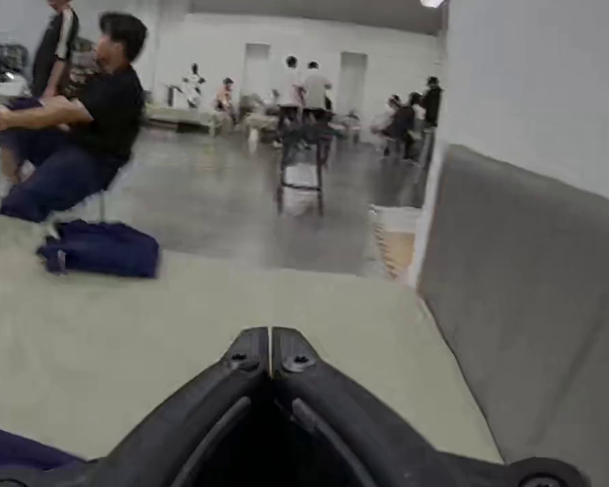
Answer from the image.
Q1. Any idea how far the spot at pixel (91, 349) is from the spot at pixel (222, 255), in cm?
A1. 163.2 cm

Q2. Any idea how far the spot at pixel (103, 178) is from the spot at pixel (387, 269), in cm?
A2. 159.6 cm

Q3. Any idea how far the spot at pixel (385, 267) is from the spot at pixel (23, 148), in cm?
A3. 197.2 cm

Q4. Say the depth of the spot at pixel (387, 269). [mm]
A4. 2263 mm

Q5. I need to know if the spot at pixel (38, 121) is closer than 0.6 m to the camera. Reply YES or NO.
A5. NO

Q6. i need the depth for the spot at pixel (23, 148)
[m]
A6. 1.246 m

